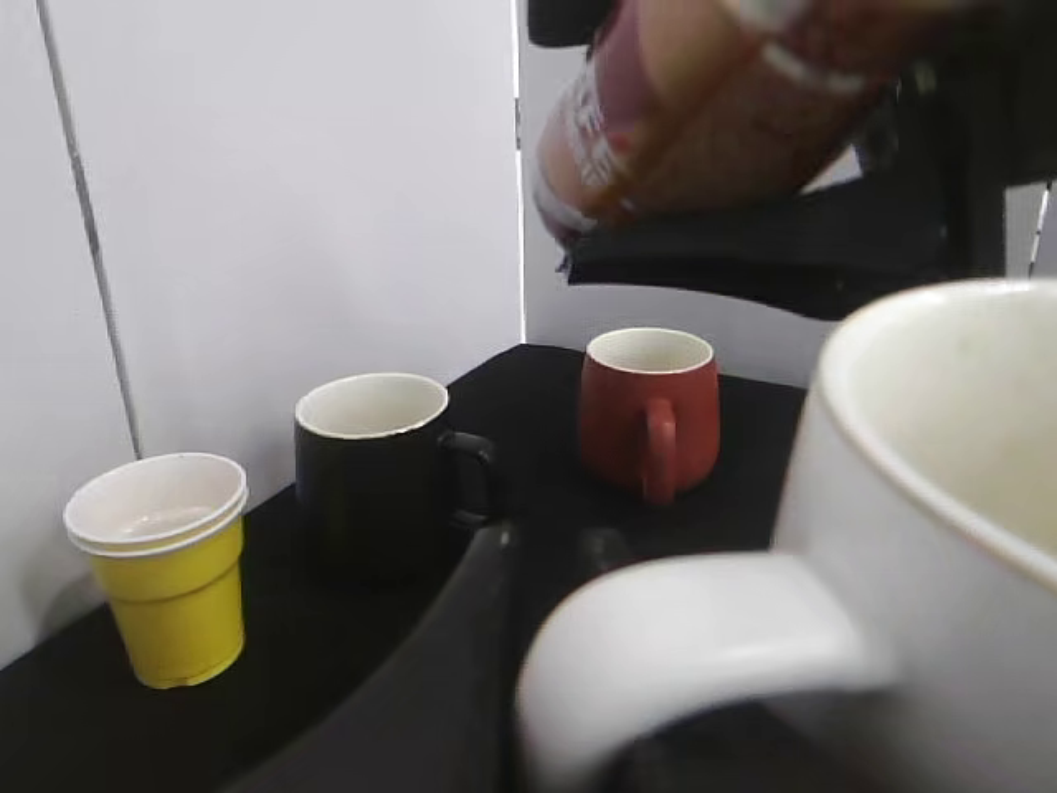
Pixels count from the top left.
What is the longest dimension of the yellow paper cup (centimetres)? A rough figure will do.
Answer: 10 cm.
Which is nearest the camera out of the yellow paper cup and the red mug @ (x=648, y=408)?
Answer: The yellow paper cup.
